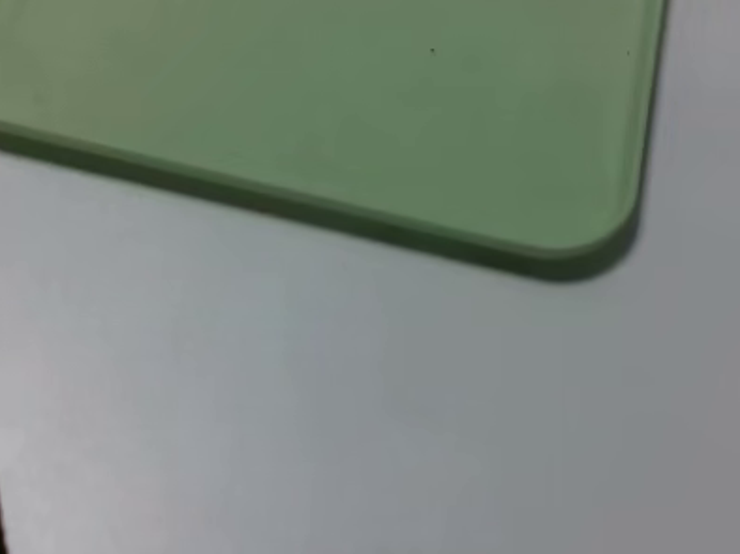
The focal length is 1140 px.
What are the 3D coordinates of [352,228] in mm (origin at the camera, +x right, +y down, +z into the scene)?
(-6, -17, 404)

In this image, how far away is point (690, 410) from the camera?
380mm

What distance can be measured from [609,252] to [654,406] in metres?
0.059

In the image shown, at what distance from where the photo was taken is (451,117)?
0.429 m

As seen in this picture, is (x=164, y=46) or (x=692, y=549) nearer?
(x=692, y=549)

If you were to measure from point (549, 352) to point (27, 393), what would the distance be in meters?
0.170

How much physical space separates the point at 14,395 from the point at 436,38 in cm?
20.8

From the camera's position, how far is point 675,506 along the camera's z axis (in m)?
0.364

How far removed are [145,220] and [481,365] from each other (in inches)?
4.99

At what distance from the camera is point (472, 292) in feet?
1.296

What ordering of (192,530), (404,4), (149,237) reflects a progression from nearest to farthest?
1. (192,530)
2. (149,237)
3. (404,4)

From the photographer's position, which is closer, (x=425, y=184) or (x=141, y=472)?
(x=141, y=472)

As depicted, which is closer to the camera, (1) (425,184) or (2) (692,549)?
(2) (692,549)

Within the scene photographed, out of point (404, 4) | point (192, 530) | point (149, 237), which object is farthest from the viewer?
point (404, 4)

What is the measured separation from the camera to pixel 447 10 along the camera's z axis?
0.454 meters

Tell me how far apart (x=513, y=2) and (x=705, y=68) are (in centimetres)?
8.0

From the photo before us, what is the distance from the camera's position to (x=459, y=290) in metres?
0.395

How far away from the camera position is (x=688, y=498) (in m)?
0.365

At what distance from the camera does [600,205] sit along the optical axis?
1.356 feet

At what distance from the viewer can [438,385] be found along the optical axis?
37.7 centimetres

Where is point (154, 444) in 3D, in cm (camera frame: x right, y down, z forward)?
(-6.7, 5.2, 36.0)

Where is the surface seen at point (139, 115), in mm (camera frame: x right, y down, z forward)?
(-84, -59, 418)

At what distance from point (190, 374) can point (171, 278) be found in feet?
0.119
